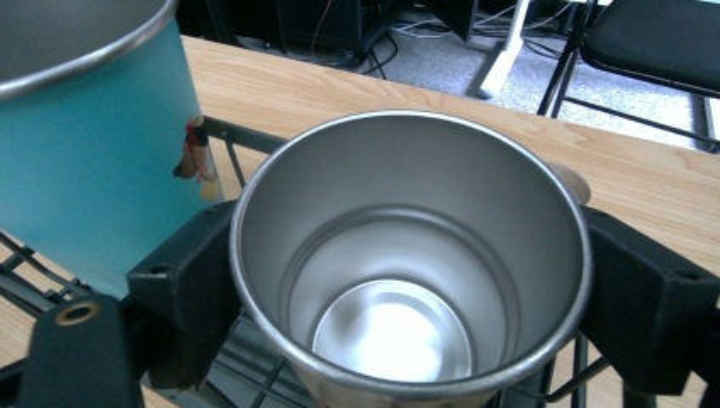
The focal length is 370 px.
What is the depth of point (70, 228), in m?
0.102
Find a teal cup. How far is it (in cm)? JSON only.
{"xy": [92, 160], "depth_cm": 9.0}
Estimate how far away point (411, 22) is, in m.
1.891
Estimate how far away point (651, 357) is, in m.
0.062
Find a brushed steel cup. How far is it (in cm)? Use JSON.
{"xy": [408, 255], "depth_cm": 13.0}
